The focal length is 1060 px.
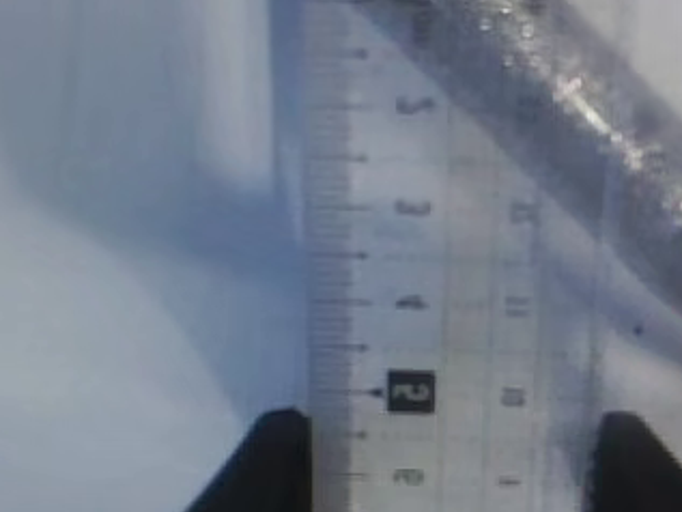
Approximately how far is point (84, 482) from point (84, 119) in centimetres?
4.6

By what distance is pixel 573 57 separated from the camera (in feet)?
0.334

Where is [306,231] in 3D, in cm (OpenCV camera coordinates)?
(-0.4, -0.3, 11.8)

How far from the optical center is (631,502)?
9.5 cm

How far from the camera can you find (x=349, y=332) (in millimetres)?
120

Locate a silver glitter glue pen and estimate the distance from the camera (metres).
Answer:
(603,138), 0.105 metres

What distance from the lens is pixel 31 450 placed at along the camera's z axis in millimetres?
133

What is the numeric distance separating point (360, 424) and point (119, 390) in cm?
2.9

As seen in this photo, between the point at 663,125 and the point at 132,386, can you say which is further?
the point at 132,386

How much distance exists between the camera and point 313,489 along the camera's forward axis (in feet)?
0.383

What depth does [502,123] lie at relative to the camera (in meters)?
0.106

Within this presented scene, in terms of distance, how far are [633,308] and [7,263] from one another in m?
0.071

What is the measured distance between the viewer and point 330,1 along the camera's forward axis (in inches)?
4.23

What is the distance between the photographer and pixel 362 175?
11.3 cm

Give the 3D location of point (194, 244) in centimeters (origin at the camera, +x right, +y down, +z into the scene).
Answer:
(-1.6, -0.1, 12.0)

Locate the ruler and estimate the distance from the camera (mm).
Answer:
(444, 334), 116 mm

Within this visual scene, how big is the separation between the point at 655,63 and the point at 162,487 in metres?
0.077
